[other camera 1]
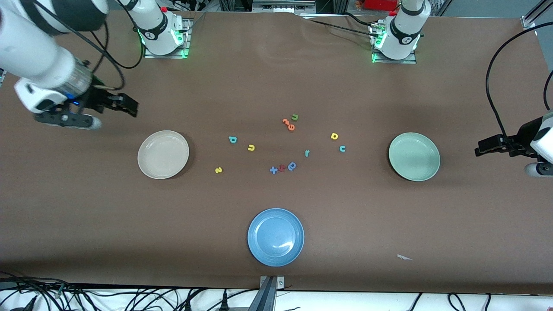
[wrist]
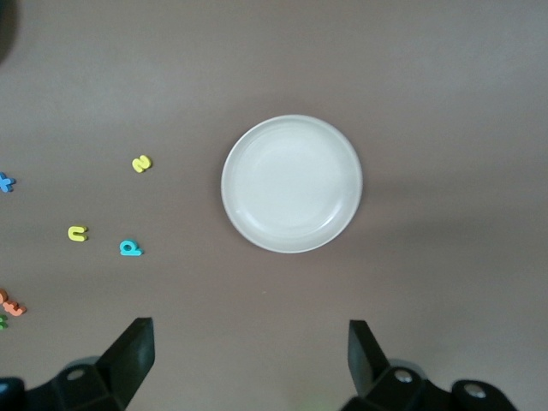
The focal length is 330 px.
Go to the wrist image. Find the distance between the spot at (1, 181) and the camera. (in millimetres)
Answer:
483 mm
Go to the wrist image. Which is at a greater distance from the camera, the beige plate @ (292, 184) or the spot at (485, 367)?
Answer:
the spot at (485, 367)
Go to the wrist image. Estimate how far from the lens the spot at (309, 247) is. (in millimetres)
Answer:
497 mm
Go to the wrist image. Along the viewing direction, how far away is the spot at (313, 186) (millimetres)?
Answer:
489 mm
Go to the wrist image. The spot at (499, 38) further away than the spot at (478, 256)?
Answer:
no
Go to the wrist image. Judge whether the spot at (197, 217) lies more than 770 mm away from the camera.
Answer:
no
